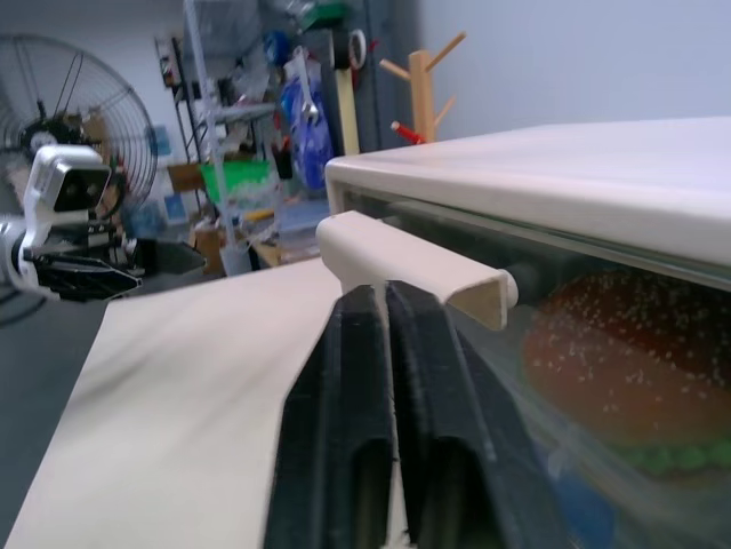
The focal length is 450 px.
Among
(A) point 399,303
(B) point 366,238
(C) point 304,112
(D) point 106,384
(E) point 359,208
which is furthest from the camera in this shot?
(C) point 304,112

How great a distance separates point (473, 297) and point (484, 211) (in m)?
0.038

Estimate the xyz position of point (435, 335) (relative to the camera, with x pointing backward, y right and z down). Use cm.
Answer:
(-7.2, 1.2, 1.0)

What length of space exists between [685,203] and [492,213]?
54mm

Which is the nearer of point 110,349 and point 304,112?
point 110,349

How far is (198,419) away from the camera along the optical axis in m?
0.361

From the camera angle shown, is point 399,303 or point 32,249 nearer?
point 399,303

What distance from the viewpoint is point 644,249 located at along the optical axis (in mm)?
105

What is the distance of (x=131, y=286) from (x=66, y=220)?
81mm

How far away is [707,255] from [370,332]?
0.075 meters

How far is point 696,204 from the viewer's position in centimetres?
9.3

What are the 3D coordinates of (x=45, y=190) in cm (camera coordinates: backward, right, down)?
(-32.7, -23.1, -6.1)

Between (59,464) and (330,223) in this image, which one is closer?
(330,223)

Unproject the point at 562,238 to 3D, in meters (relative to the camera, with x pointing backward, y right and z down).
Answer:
(-0.124, 0.056, -0.010)

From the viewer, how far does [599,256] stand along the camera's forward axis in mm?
119

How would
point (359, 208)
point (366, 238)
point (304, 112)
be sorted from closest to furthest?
point (366, 238) < point (359, 208) < point (304, 112)

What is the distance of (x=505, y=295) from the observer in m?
0.127

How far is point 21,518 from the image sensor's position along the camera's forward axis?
0.942 ft

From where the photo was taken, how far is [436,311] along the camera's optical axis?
78mm

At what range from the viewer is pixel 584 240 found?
0.120 meters

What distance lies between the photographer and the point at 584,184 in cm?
11.7

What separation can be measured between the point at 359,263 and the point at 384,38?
97.8 centimetres
